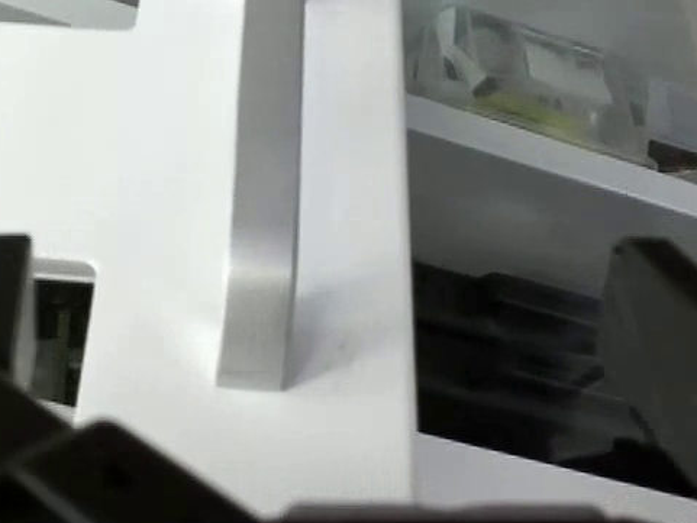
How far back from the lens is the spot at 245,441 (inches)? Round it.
8

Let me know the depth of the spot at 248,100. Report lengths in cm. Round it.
21

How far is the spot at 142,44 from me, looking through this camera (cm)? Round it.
24

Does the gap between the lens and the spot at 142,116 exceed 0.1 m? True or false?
true

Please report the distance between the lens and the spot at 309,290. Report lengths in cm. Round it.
22

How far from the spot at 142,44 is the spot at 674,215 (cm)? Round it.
52

